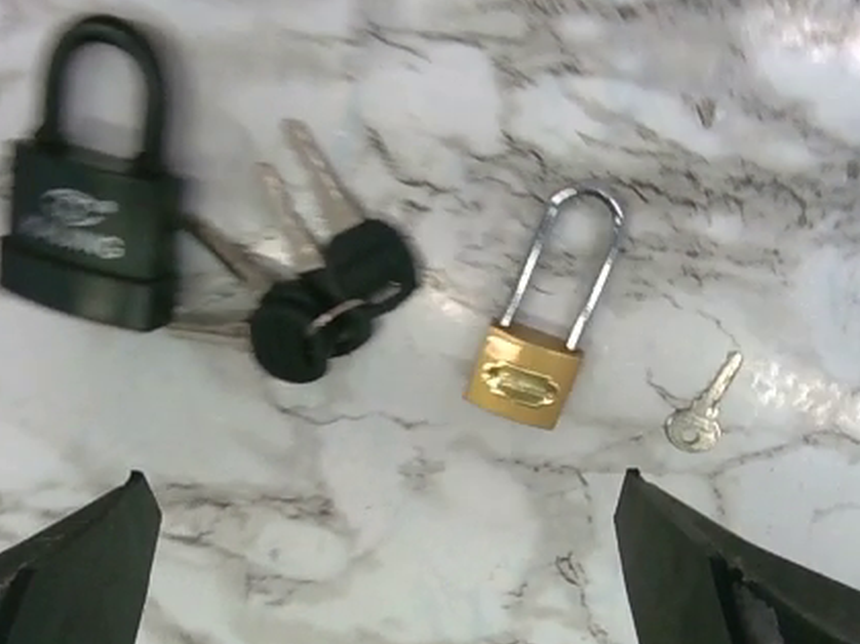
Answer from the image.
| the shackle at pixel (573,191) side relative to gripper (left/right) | Right |
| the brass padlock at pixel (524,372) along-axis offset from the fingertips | 8 cm |
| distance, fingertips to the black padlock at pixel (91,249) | 15 cm |
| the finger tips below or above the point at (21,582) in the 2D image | Above |
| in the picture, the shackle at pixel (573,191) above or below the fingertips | Above |
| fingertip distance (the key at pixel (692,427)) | 13 cm |
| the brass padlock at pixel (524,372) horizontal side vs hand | Right |
